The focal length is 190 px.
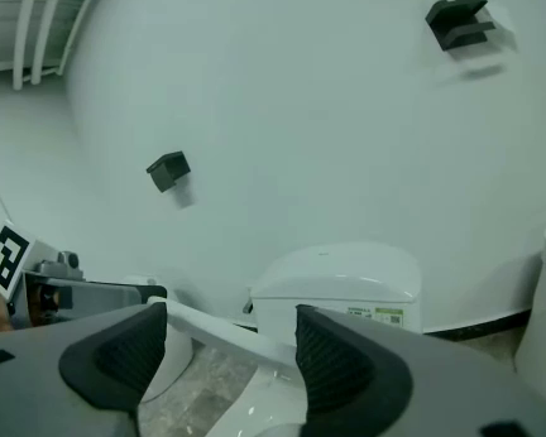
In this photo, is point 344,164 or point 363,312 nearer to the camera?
point 363,312

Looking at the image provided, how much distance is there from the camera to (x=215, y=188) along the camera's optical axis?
0.755m

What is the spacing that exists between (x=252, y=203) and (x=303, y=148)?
281 mm

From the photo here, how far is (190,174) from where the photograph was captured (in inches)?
30.45

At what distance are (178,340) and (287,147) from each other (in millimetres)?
1091

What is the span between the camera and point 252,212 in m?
0.740

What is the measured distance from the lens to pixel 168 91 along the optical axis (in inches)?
25.00

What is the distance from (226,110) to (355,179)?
1.597 feet

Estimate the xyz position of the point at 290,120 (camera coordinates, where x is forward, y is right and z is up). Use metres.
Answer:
(0.556, 0.062, 0.300)

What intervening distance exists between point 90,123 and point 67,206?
28.06 inches

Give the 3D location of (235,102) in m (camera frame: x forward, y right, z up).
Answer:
(0.580, -0.114, 0.398)

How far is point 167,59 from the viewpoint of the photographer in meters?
0.571

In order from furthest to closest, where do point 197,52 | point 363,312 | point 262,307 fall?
point 197,52
point 262,307
point 363,312

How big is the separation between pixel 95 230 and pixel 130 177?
71.3 cm

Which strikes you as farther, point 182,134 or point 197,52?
point 182,134

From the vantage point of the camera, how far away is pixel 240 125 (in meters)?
0.611

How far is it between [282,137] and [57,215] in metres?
1.715

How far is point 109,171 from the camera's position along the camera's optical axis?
1.025 meters

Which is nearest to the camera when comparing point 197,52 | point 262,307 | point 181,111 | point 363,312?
point 363,312

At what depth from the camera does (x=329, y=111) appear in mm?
510

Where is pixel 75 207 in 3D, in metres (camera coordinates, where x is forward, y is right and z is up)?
(1.019, -1.573, 0.066)

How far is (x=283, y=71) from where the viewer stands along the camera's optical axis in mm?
494
